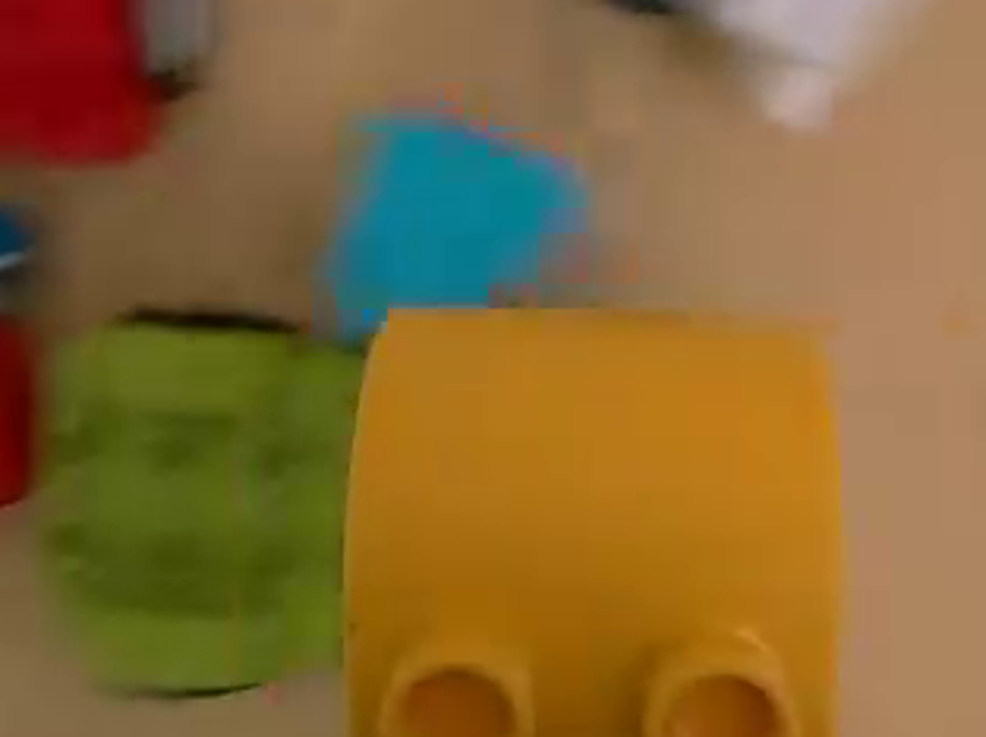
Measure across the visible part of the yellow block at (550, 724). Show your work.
Physical span ≈ 3.2 cm
Opposite edges: (348, 724), (836, 724)
Span in pixels = 836 - 348 = 488 px
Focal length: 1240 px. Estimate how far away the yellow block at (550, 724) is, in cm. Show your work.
Depth = focal length × physical span / span in pixels = 1240 × 3.2 / 488 = 8.1 cm
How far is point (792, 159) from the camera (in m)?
0.213
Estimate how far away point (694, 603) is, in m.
0.079
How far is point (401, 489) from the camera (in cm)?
8.1
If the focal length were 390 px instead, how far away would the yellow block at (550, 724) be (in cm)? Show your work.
Depth = focal length × physical span / span in pixels = 390 × 3.2 / 488 = 2.6 cm
